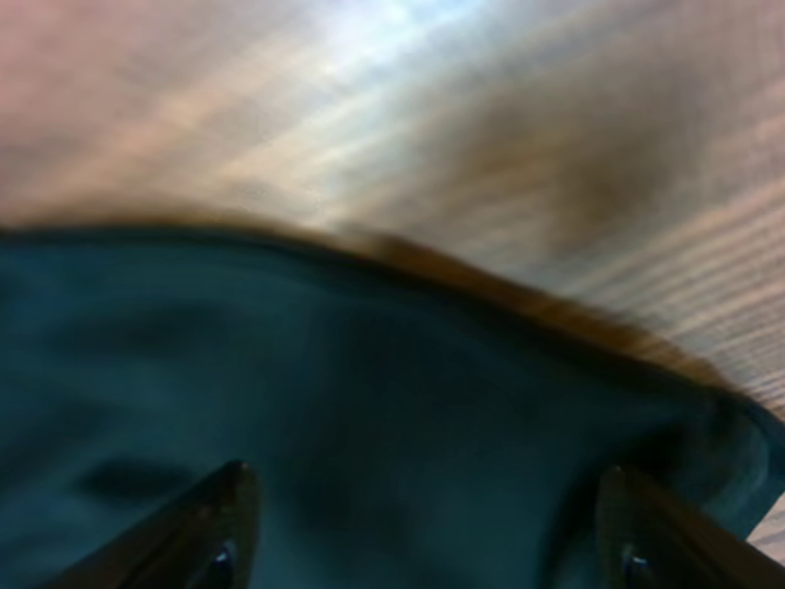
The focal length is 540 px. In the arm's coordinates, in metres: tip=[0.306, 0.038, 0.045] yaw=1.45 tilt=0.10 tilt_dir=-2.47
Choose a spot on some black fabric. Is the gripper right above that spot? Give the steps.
Black fabric: pixel (132, 355)
Spot straight below the gripper: (442, 353)
Error right in the image ≈ -0.090 m
Error up in the image ≈ -0.006 m
Image right, in the arm's axes = (cos(yaw), sin(yaw)) = (cos(1.45), sin(1.45)) = (0.121, 0.993)
Image up, in the arm's axes = (-sin(yaw), cos(yaw)) = (-0.993, 0.121)
Move = error right · image right + error up · image up = -0.090 · (0.121, 0.993) + (-0.006) · (-0.993, 0.121) = (-0.005, -0.090) m
New position = tip + move = (0.306, 0.038) + (-0.005, -0.090) = (0.301, -0.052) m
Distance to move = √((-0.005)² + (-0.090)²) = 0.090 m
Lined up (within 0.02 m)? 0.090 ≥ 0.02, so no
